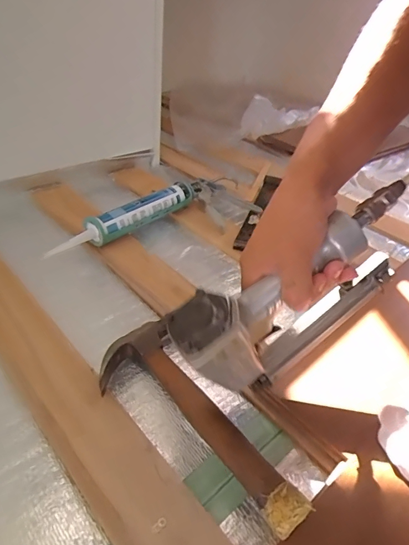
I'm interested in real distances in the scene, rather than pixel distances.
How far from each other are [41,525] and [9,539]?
25mm

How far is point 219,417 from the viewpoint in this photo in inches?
15.79

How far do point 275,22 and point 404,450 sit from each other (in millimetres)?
1353

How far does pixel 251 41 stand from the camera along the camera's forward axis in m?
1.242

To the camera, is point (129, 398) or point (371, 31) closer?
point (371, 31)

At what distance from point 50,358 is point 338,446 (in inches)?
13.98

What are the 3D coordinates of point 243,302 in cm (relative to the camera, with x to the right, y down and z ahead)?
(3.6, 2.8, 34.9)

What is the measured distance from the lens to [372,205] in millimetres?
355

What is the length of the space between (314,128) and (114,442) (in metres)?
0.371

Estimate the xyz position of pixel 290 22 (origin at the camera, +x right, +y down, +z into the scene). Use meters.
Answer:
(0.297, -0.866, 1.312)

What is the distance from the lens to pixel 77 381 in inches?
17.74

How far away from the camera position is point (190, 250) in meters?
0.689

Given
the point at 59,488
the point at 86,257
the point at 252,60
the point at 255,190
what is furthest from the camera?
the point at 252,60

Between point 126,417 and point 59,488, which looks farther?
point 126,417

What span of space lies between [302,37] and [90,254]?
1.244m

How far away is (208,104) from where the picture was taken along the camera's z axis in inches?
48.40

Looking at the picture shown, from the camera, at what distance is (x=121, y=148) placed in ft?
3.452

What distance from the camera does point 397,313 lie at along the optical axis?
55.3 cm

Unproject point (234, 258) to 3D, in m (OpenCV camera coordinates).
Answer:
(0.055, -0.026, 0.687)

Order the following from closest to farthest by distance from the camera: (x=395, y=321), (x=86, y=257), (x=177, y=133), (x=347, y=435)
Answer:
(x=347, y=435)
(x=395, y=321)
(x=86, y=257)
(x=177, y=133)

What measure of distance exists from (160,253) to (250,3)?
94.2 cm

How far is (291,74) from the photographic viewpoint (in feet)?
4.719

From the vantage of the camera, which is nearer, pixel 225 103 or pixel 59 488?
pixel 59 488
